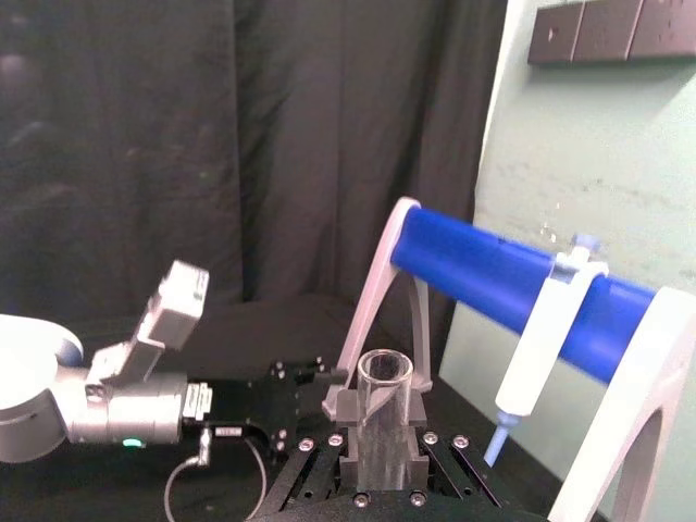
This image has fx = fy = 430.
- Estimate the distance between the camera and point x=149, y=385.
- 0.344 m.
- Along the viewing direction, how far away is point x=448, y=42?
- 0.791 m.
- Quick one: depth of point x=647, y=401?
- 0.273 m.
- What's the as-the-crow-flies distance from point x=96, y=262 to point x=149, y=385?
- 0.433 m.
- distance point x=647, y=401 and point x=288, y=322
- 0.581 m.
